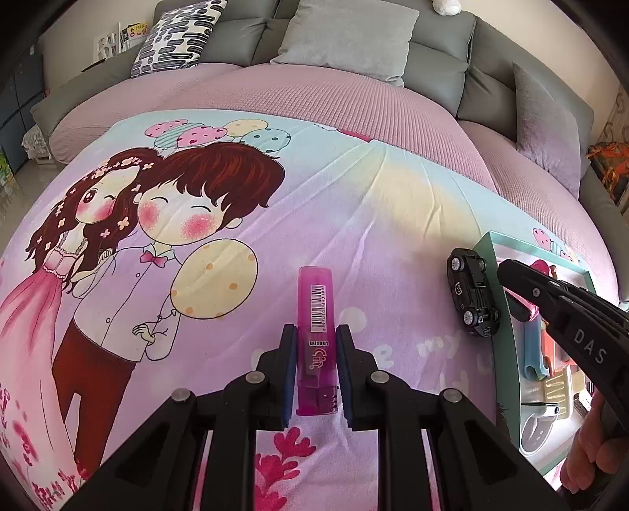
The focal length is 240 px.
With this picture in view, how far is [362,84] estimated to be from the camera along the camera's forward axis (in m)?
0.449

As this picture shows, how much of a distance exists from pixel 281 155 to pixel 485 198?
27.2 centimetres

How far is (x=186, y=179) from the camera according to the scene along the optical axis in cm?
19.6

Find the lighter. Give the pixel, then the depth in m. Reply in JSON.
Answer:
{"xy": [317, 338], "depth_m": 0.116}

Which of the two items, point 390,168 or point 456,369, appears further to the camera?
point 390,168

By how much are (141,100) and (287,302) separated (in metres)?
0.701

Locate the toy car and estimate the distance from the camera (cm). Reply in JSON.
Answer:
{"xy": [474, 293], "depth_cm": 14.8}

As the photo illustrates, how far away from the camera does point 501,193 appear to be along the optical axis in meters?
0.358

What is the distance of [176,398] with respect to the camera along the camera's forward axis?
0.208ft

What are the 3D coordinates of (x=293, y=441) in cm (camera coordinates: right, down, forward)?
(-1.1, 9.5, 11.0)

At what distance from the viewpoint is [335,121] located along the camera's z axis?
0.320m

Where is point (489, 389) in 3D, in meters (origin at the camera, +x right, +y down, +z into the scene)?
(0.137, 0.092, 0.134)

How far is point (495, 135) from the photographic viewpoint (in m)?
0.528

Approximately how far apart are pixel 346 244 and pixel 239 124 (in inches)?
8.89

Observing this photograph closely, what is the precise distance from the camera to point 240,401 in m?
0.066

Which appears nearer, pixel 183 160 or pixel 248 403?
pixel 248 403

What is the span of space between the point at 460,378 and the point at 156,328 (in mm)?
214

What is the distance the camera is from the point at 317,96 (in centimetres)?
36.5
